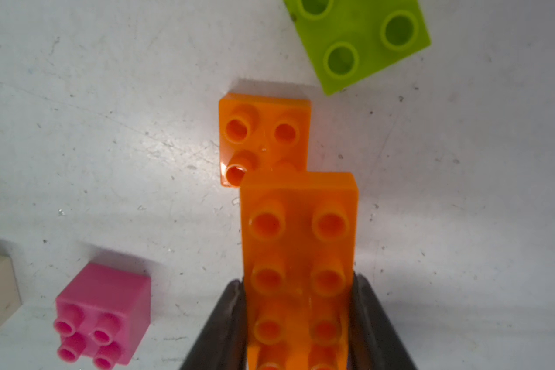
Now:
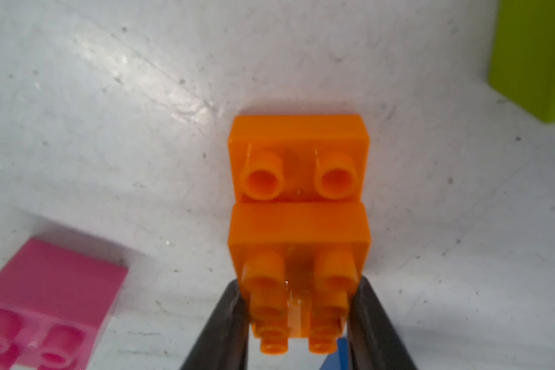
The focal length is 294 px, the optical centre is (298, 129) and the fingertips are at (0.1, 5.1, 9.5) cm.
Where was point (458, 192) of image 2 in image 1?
[351, 163]
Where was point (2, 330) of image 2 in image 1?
[72, 319]
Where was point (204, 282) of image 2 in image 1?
[203, 281]
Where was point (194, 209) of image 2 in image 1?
[178, 219]
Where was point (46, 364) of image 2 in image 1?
[97, 342]
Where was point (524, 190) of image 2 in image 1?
[402, 150]
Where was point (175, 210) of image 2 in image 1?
[167, 222]
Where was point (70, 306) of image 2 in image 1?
[111, 301]
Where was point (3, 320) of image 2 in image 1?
[72, 312]
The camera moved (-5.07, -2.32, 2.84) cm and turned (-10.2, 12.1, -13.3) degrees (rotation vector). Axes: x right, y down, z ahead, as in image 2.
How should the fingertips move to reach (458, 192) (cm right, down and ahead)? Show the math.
Same point in image 1: (351, 163)
Lens distortion: small
Without the rotation = (351, 163) rotated by (10.2, -12.1, 13.3) degrees = (286, 115)
Parallax in x = 286 - 458 = -172 px
Pixels from centre = 286 - 298 = -12 px
Depth = (focal length * move right - pixels from centre * move ahead) / parallax = (294 * (-5.07) - (-12) * 2.84) / (-172) = (-1490.58 - (-34.08)) / (-172) = -1456.5 / (-172) = 8.5 cm
Right of the camera = (x - centre x) * depth / focal length = (458 - 298) * 8.5 / 294 = 4.6 cm
Down from the camera = (y - centre y) * depth / focal length = (192 - 129) * 8.5 / 294 = 1.8 cm
Offset = (right, down, depth) - fingertips = (4.6, 1.8, 8.5) - (0.1, 5.1, 9.5) = (4.5, -3.3, -1.0) cm
If I closed now, would that point be between the fingertips? no
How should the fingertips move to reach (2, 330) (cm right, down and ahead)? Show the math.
Same point in image 1: (72, 319)
Lens distortion: small
Without the rotation = (72, 319) rotated by (10.2, -12.1, 13.3) degrees = (-60, 215)
Parallax in y = 215 - 330 = -115 px
Pixels from centre = 215 - 129 = 86 px
Depth = (focal length * move down - pixels from centre * move ahead) / parallax = (294 * (-2.32) - 86 * 2.84) / (-115) = (-682.08 - 244.24) / (-115) = -926.32 / (-115) = 8.1 cm
Right of the camera ≈ -8.2 cm
Down from the camera ≈ 5.2 cm
Offset = (right, down, depth) - fingertips = (-8.2, 5.2, 8.1) - (0.1, 5.1, 9.5) = (-8.3, 0.1, -1.4) cm
If I closed now, would that point be between the fingertips? no
